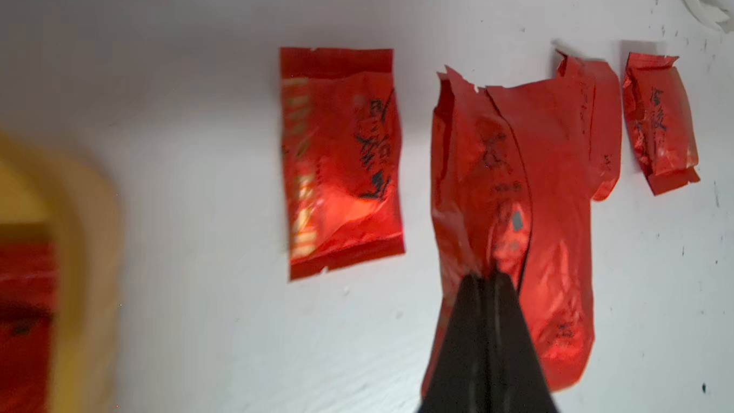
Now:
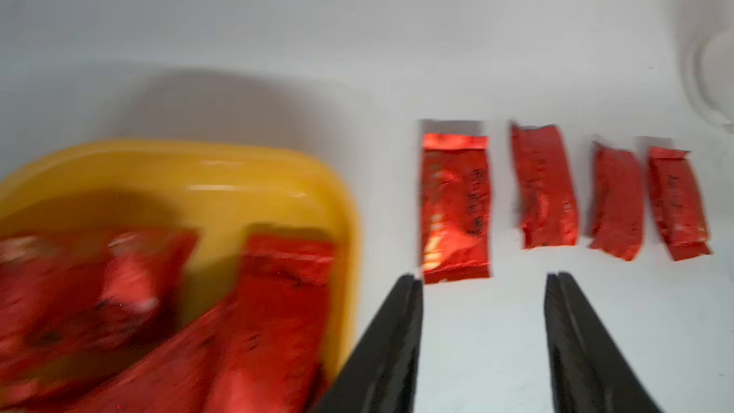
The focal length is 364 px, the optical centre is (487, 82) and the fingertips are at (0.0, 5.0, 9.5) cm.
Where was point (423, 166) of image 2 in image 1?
[283, 103]
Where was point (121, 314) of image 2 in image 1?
out of view
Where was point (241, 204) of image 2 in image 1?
out of view
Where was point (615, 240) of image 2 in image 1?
[584, 179]
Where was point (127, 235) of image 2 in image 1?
out of view
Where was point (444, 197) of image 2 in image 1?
[317, 147]
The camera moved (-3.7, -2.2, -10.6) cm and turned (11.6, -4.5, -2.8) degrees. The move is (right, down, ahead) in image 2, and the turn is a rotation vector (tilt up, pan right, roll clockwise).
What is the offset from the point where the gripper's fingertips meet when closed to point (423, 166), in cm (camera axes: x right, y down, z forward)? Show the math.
Match in image 1: (283, 103)
Lens distortion: small
Without the rotation = (283, 103) rotated by (-11.6, 4.5, 2.8) degrees = (311, 167)
Disparity in x = 311 - 423 = -112 px
Pixels from centre = 311 - 487 = -176 px
Depth = (focal length * move right - pixels from centre * move ahead) / disparity = (364 * (-3.7) - (-176) * (-10.6)) / (-112) = (-1346.8 - 1865.6) / (-112) = -3212.4 / (-112) = 28.7 cm
Right of the camera ≈ -5.1 cm
Down from the camera ≈ 6.3 cm
From the fingertips = (right, down, depth) - fingertips = (-5.1, 6.3, 28.7) - (0.0, 5.0, 9.5) = (-5.1, 1.3, 19.2) cm
Between the fingers? no
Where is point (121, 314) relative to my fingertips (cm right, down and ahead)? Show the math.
Match in image 1: out of view, so can't triangulate
Depth by eye ≈ 18.5 cm
Right of the camera ≈ -18.7 cm
Down from the camera ≈ 11.1 cm
From the fingertips = (right, down, depth) - fingertips = (-18.7, 11.1, 18.5) - (0.0, 5.0, 9.5) = (-18.7, 6.1, 9.0) cm
Between the fingers? no
